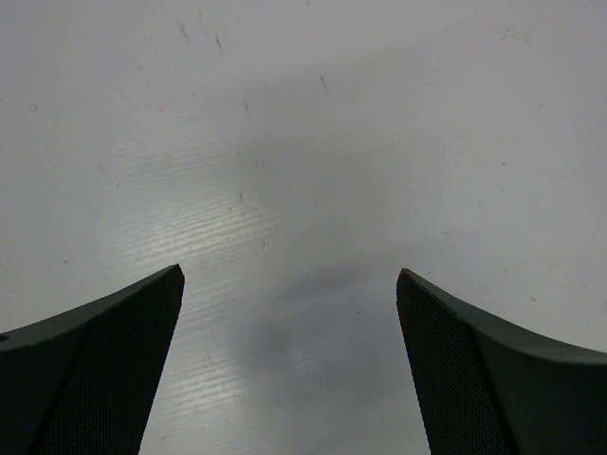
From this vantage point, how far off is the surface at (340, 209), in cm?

28.6 centimetres

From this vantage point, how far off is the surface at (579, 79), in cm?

31.8 centimetres

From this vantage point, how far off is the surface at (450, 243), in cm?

29.4 centimetres

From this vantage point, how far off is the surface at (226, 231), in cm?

27.5 centimetres

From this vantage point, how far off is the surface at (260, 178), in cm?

28.1 centimetres

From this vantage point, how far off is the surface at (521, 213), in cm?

30.3 centimetres

